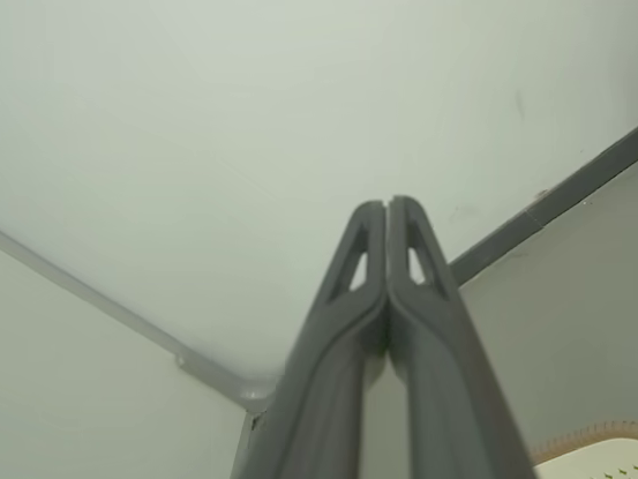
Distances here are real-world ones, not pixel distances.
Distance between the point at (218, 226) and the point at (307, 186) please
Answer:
As the crow flies, the point at (218, 226) to the point at (307, 186) is 7.0 in.
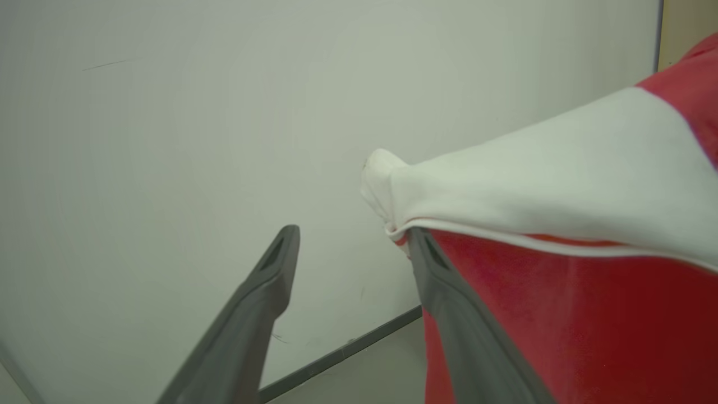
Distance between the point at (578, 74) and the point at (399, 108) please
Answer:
As the crow flies, the point at (578, 74) to the point at (399, 108) is 32.6 in.
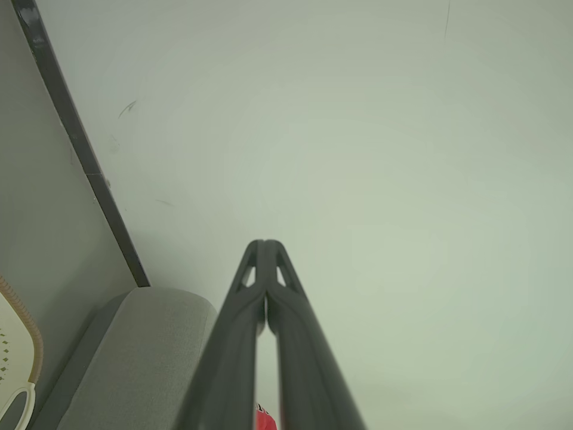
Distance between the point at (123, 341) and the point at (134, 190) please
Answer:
As the crow flies, the point at (123, 341) to the point at (134, 190) is 14.4 in.
